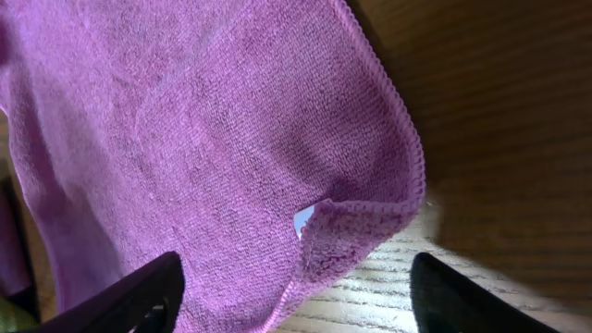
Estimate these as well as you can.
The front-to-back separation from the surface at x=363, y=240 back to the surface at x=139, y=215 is 10.7 cm.
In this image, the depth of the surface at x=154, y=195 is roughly 18.4 cm.
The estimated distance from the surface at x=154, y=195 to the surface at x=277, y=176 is 9.4 cm.
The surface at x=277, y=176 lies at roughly 13.4 cm from the camera.
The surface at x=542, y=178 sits 8.7 cm from the camera.
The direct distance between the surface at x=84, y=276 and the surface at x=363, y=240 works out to 24.9 cm.
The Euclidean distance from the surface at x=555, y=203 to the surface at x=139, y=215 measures 21.0 cm.
